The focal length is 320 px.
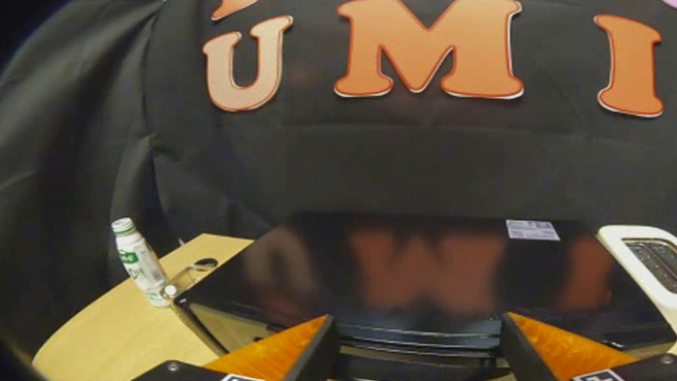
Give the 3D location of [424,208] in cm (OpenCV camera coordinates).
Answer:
(17.7, 4.3, 64.2)

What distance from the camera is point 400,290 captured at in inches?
8.01

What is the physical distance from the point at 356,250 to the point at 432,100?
41.8cm

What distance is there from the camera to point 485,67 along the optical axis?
0.50m

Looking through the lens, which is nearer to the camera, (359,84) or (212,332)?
(212,332)

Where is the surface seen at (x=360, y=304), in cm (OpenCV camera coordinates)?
(1.1, 8.4, 19.2)

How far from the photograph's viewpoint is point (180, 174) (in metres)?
0.92

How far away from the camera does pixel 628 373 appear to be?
0.162 ft

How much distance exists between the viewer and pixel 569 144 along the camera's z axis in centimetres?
47.7

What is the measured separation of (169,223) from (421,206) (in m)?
0.87

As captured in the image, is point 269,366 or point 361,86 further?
point 361,86

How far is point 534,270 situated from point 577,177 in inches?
17.10

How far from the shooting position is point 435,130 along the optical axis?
0.58m

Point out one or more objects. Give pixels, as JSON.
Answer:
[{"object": "round wooden table", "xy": [110, 346]}, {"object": "green label", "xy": [139, 261]}, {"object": "black toaster oven", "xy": [430, 269]}]

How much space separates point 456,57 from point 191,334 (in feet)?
2.33

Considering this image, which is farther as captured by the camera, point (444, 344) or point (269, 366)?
point (444, 344)

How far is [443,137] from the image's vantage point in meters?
0.58

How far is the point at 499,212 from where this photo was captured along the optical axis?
0.58m
